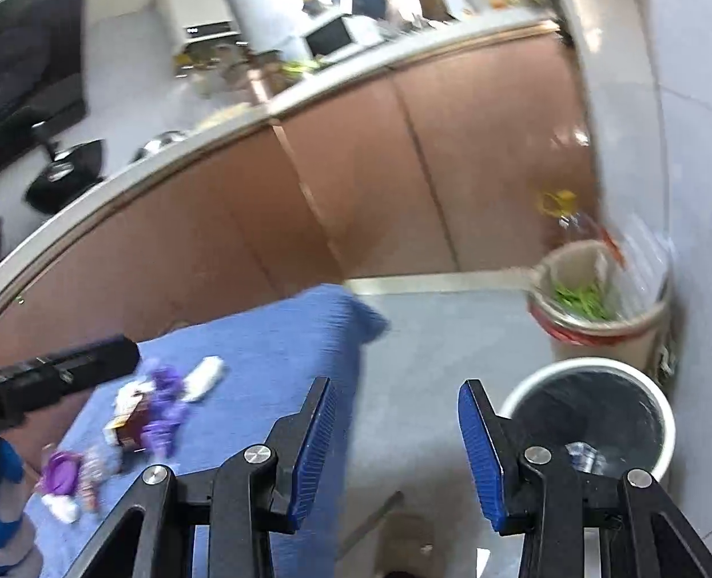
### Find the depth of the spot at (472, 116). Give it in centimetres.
76

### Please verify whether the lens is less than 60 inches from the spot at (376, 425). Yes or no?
yes

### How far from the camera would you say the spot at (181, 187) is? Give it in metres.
0.81

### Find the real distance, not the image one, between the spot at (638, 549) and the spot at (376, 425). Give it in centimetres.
85

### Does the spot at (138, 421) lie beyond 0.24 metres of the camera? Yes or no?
yes

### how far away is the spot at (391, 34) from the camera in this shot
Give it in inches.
44

